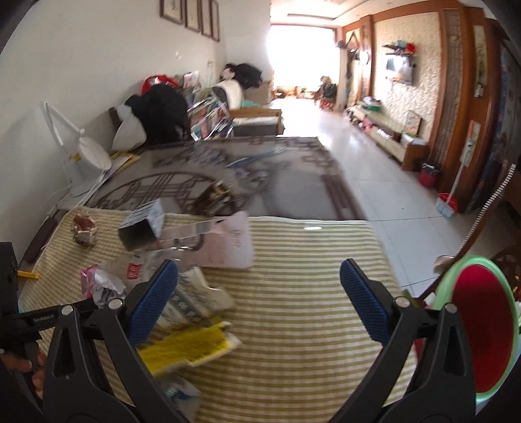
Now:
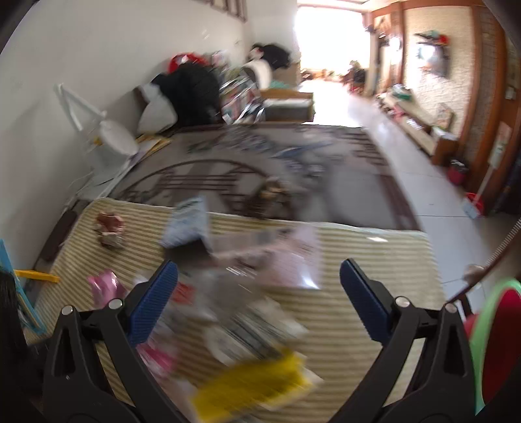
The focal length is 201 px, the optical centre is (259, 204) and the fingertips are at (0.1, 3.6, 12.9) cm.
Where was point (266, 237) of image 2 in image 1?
[206, 226]
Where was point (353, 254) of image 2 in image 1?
[287, 241]
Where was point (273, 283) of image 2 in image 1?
[207, 263]
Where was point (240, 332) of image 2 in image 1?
[176, 300]
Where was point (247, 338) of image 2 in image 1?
[181, 305]
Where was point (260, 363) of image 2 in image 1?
[191, 328]
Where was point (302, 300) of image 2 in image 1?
[234, 280]
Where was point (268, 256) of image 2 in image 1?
[202, 239]
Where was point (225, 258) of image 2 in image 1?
[169, 242]
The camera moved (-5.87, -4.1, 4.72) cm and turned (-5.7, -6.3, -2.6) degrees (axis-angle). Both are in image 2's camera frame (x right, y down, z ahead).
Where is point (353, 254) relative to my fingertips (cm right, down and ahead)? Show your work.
Same point in image 1: (287, 241)
Lens distortion: too large to triangulate
Depth ≈ 26.1 cm
Right of the camera ≈ 13.7 cm
Down from the camera ≈ 7.2 cm
From the fingertips = (right, down, depth) - fingertips = (13.7, 7.2, 26.1) - (0.1, 3.6, 12.9) = (13.6, 3.6, 13.2) cm
If I closed now, would that point be between the fingertips? no
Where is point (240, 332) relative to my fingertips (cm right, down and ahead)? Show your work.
Same point in image 1: (176, 300)
Lens distortion: too large to triangulate
Depth ≈ 15.8 cm
Right of the camera ≈ -1.7 cm
Down from the camera ≈ 11.8 cm
From the fingertips = (right, down, depth) - fingertips = (-1.7, 11.8, 15.8) - (0.1, 3.6, 12.9) = (-1.8, 8.2, 2.9) cm
If I closed now, would that point be between the fingertips? no
